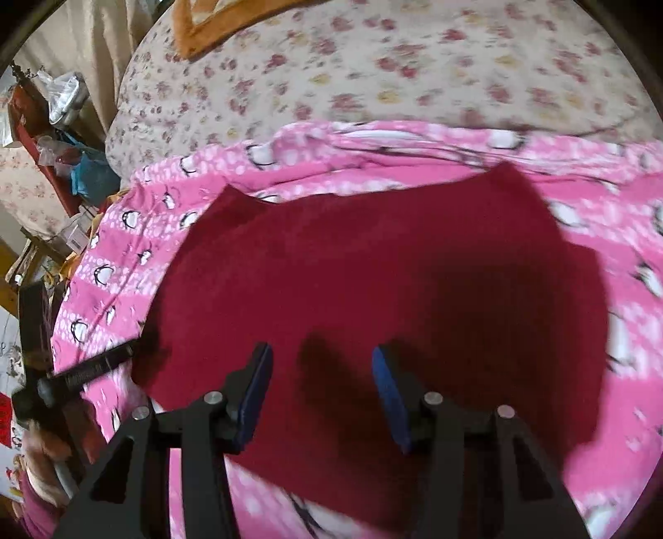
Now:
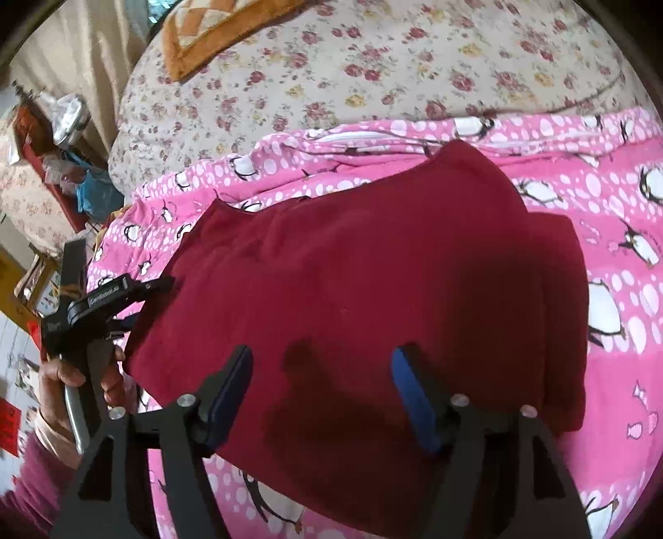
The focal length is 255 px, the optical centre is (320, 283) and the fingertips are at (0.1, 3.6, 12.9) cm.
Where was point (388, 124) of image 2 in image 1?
[423, 127]
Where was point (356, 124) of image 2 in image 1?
[390, 123]
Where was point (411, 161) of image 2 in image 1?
[443, 168]
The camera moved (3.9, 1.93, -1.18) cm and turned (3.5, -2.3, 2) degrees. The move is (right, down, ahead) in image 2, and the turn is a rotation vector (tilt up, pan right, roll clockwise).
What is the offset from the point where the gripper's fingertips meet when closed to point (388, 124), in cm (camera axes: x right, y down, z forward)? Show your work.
Match in image 1: (423, 127)
Lens distortion: too large to triangulate
Depth by eye: about 24.3 cm
Right of the camera: about 7.8 cm
Down from the camera: about -18.2 cm
Offset = (right, down, depth) - fingertips = (7.8, -18.2, 24.3) - (0.1, 3.6, 12.9) = (7.7, -21.8, 11.4) cm
Between the fingers? no
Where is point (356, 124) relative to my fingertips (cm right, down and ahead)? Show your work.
Match in image 1: (390, 123)
Lens distortion: too large to triangulate
Depth by eye: about 25.6 cm
Right of the camera: about 4.3 cm
Down from the camera: about -18.8 cm
Offset = (right, down, depth) - fingertips = (4.3, -18.8, 25.6) - (0.1, 3.6, 12.9) = (4.2, -22.4, 12.7) cm
Between the fingers? no
